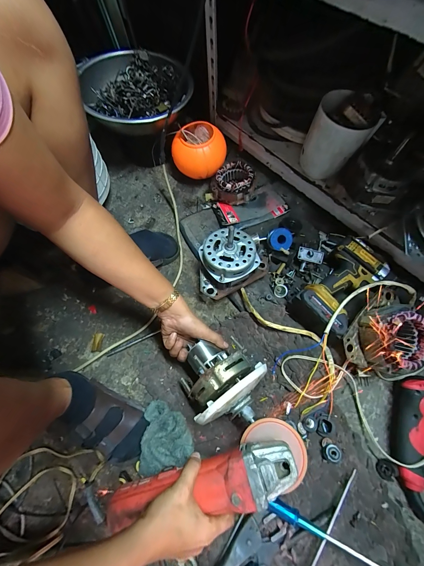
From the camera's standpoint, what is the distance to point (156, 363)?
540 mm

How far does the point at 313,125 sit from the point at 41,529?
0.944 metres

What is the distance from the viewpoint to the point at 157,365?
1.765ft

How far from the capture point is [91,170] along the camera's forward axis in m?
0.401

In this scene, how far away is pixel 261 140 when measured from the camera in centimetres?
69.9

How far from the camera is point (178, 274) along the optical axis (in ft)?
2.073

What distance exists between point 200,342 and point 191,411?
0.503 ft

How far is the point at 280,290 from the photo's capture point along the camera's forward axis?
57.8 centimetres

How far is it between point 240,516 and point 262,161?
2.683 ft

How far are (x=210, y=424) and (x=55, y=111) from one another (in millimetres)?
544

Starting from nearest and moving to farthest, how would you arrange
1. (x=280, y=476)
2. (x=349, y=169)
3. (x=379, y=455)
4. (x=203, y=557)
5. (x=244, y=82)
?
1. (x=280, y=476)
2. (x=203, y=557)
3. (x=379, y=455)
4. (x=349, y=169)
5. (x=244, y=82)

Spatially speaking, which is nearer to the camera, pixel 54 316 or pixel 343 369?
pixel 343 369

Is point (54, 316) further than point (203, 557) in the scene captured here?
Yes

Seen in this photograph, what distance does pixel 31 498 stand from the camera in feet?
1.523

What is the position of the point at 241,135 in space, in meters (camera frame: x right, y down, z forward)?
(0.084, -0.424, 0.720)

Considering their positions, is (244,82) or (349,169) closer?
(349,169)

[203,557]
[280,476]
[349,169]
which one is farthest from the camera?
[349,169]

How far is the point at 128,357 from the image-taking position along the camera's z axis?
0.558 m

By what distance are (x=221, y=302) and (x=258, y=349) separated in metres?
0.138

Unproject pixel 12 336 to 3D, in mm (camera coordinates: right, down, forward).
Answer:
(-471, 126, 589)

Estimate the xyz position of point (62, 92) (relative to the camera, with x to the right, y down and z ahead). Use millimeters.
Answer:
(-168, -214, 281)

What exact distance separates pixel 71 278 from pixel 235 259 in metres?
0.427

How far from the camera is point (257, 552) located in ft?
1.307
